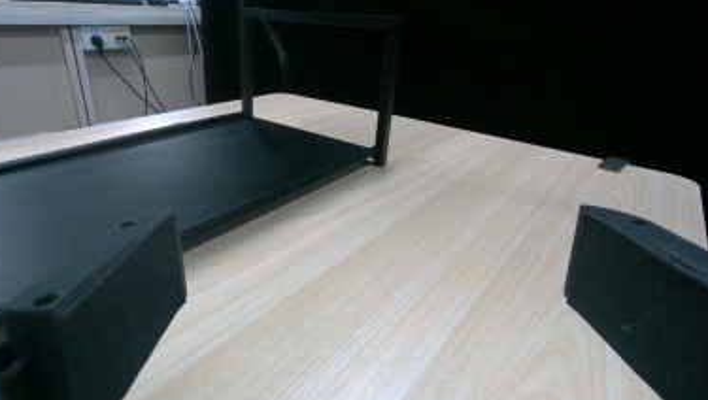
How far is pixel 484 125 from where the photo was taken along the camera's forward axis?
1.13 meters

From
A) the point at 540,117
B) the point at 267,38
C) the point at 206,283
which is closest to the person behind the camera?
the point at 206,283

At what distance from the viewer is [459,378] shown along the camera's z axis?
18.7 cm

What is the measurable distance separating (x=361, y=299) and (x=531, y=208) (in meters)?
0.20

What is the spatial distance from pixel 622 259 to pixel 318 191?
29.3 cm

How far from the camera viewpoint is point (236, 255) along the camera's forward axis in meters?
0.27

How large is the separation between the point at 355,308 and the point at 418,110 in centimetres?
106.0

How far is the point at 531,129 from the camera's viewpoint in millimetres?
1067

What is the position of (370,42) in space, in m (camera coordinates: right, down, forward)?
(0.051, -0.474, 1.225)

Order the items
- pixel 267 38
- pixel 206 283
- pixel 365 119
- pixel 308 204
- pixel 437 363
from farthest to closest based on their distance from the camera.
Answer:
pixel 267 38, pixel 365 119, pixel 308 204, pixel 206 283, pixel 437 363

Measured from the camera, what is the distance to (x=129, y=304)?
71 mm

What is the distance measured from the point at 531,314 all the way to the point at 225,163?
28.0 cm

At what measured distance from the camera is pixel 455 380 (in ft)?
0.61

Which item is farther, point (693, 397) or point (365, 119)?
point (365, 119)

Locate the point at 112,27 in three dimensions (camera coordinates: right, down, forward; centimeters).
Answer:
(-85.4, -61.1, 140.3)

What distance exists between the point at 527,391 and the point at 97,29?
1669 mm

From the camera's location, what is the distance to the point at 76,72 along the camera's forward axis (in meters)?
1.35

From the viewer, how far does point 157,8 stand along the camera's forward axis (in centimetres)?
156.7

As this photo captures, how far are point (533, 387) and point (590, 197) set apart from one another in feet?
0.85

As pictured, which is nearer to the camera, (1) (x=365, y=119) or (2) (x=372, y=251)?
(2) (x=372, y=251)

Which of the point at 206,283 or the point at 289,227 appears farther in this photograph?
the point at 289,227

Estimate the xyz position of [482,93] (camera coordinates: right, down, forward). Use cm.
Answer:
(34.4, -28.6, 110.4)

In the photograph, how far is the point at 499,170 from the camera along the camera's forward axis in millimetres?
434
